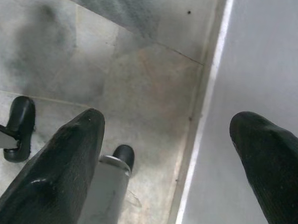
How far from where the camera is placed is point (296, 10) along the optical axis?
1.011 ft

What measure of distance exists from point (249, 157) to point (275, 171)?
0.017 metres

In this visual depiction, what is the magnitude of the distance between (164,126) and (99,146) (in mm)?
548

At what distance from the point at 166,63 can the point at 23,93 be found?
17.57 inches

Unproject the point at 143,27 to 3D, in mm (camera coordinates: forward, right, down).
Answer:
(630, -17, -269)

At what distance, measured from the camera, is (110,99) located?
0.626 meters

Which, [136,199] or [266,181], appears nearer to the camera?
[266,181]

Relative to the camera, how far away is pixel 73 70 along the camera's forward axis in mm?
617

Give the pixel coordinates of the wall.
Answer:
(269, 54)

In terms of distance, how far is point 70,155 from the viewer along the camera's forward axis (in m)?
0.065

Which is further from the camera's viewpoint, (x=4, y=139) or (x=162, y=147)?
(x=162, y=147)

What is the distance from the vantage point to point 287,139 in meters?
0.070

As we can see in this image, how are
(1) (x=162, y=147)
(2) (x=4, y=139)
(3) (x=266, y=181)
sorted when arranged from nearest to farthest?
(3) (x=266, y=181)
(2) (x=4, y=139)
(1) (x=162, y=147)

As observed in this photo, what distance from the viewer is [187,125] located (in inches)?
25.35

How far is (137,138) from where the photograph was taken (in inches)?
24.98

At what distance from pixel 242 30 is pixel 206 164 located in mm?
352

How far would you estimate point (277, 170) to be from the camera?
0.222 ft

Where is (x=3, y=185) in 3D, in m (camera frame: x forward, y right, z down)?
(0.613, -0.435, 0.219)
